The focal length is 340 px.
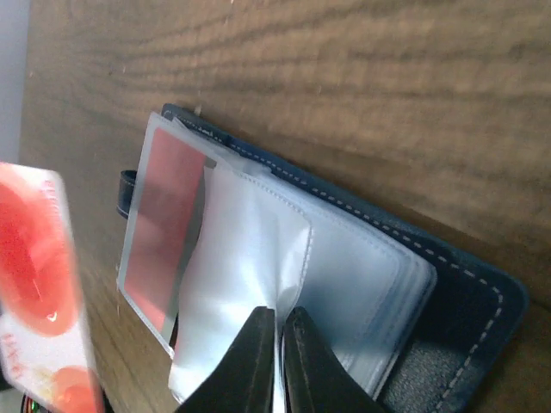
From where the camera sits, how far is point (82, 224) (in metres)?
0.274

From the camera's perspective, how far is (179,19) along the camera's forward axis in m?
0.166

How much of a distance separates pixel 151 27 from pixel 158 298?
0.490 ft

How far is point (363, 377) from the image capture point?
8.3 cm

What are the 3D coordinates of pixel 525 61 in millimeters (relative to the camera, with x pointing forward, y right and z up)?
(67, 51, 29)

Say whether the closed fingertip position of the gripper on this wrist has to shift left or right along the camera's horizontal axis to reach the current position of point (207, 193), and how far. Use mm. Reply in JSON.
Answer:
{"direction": "left", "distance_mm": 25}

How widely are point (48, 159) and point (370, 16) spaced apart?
0.385m

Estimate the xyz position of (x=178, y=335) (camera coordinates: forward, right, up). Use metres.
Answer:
(0.126, -0.036, -0.048)

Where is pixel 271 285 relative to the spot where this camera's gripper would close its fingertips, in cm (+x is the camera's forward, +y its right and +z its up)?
(0.1, -0.2, 1.2)

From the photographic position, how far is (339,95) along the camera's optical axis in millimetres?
98

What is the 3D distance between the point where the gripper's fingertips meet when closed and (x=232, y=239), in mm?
30

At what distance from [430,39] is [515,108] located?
27mm

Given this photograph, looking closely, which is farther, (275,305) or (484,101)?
(275,305)

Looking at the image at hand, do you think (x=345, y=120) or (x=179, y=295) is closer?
(x=345, y=120)

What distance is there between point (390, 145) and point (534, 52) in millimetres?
33

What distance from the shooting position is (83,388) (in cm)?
10.1

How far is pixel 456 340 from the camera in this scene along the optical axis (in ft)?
0.229

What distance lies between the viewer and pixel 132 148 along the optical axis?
204 mm

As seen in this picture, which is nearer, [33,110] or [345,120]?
[345,120]

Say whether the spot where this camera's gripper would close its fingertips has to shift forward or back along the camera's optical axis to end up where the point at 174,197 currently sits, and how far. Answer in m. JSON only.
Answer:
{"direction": "forward", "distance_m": 0.041}

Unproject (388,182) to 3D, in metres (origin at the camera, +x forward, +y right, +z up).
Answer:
(0.087, 0.030, 0.006)

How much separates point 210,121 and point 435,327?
115 mm

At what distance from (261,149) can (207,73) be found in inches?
2.21

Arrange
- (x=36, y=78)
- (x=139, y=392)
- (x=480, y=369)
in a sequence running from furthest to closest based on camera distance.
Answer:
(x=36, y=78)
(x=139, y=392)
(x=480, y=369)

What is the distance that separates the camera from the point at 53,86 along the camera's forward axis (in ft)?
1.160

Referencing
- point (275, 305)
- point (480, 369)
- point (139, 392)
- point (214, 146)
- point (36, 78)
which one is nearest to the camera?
point (480, 369)

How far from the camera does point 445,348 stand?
0.071m
